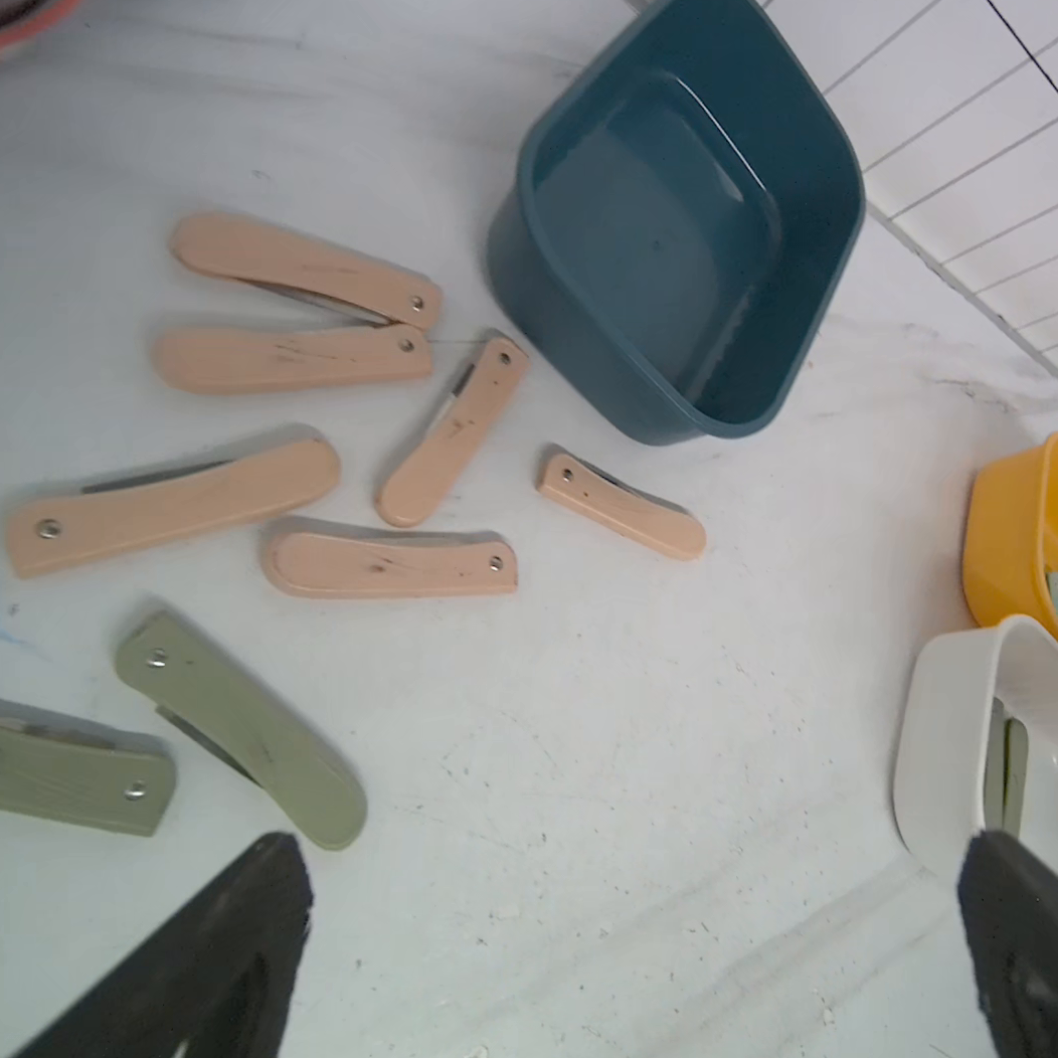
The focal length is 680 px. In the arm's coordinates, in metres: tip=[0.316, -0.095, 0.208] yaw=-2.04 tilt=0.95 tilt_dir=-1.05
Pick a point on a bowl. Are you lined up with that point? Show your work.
Bowl: at (674, 230)
Spot straight below the gripper: (298, 757)
Error right in the image ≈ 0.176 m
Error up in the image ≈ 0.266 m
Image right, in the arm's axes = (cos(yaw), sin(yaw)) = (cos(-2.04), sin(-2.04)) = (-0.452, -0.892)
Image up, in the arm's axes = (-sin(yaw), cos(yaw)) = (0.892, -0.452)
Move = error right × image right + error up × image up = 0.176 × (-0.452, -0.892) + 0.266 × (0.892, -0.452) = (0.158, -0.277) m
Goal = tip + move = (0.316, -0.095) + (0.158, -0.277) = (0.474, -0.372) m
Length of the move = √(0.158² + (-0.277)²) = 0.319 m
Lined up (within 0.02 m)? 0.319 ≥ 0.02, so no
